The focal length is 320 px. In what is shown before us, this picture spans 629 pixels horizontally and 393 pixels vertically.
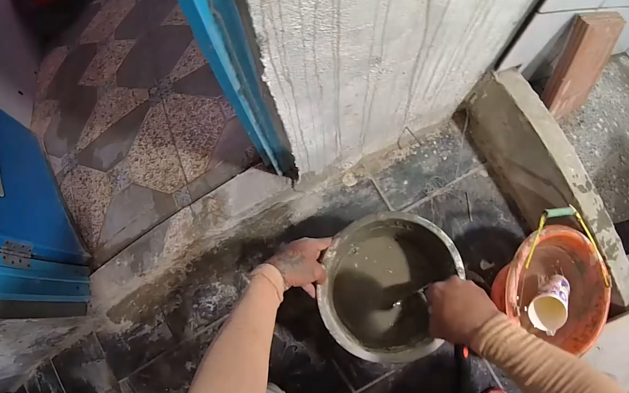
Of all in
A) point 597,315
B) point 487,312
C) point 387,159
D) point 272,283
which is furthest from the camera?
point 387,159

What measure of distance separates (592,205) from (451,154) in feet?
1.264

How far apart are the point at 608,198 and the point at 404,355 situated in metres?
0.758

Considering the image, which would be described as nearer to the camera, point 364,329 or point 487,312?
point 487,312

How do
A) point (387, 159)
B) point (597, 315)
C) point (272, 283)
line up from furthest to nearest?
point (387, 159), point (597, 315), point (272, 283)

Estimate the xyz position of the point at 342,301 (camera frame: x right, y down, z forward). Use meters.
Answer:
(0.053, 0.212, 0.629)

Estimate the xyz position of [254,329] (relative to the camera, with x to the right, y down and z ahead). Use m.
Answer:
(-0.080, 0.159, 0.371)

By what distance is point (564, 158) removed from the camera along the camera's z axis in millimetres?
548

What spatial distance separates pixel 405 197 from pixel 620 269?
56.4 cm

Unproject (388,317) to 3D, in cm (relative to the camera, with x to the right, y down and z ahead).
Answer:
(14.2, 24.0, 59.9)

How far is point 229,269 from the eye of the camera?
74.0 cm

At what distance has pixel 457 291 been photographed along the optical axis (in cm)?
37.6

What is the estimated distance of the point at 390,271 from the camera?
61.7 centimetres

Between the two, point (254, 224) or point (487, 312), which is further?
point (254, 224)

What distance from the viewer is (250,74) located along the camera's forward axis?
1.295 feet

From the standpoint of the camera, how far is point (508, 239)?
709 mm

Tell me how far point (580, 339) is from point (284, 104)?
748 mm

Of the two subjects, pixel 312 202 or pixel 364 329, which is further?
pixel 312 202

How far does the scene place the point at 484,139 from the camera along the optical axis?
775 millimetres

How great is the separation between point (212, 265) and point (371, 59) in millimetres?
582

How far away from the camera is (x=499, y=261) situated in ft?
2.271

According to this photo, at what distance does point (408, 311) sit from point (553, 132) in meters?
0.517

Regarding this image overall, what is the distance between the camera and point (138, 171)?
2.635 ft
